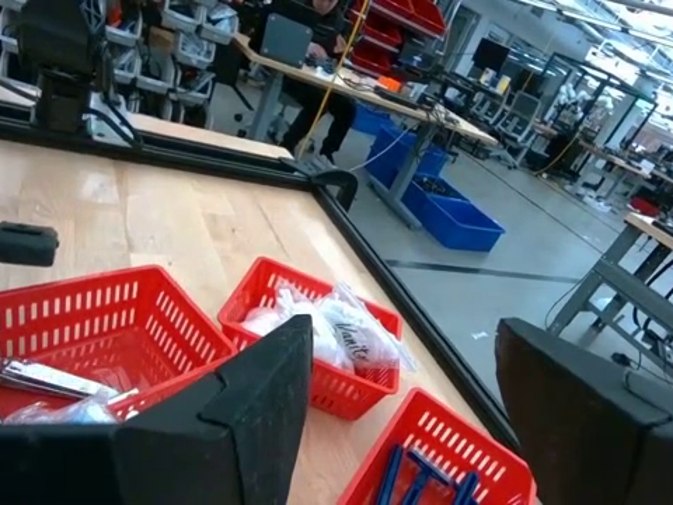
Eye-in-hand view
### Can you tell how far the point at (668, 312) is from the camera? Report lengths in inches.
87.1 inches

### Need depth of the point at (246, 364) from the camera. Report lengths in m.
0.078 metres

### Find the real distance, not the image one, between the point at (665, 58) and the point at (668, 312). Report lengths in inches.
142.3 inches

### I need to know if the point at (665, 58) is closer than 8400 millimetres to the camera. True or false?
true

